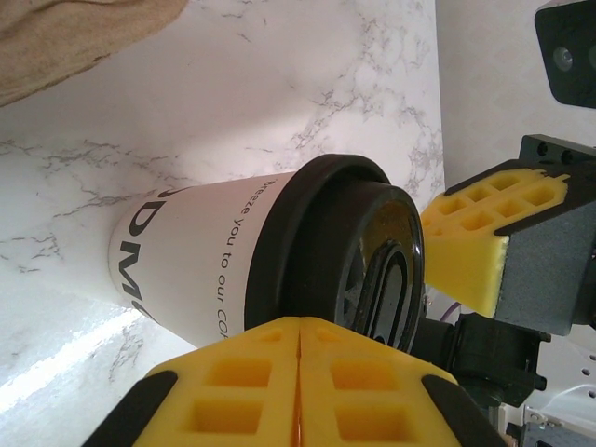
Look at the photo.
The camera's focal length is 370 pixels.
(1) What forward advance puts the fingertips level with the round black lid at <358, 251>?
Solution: About 2.1 centimetres.
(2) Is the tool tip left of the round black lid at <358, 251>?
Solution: Yes.
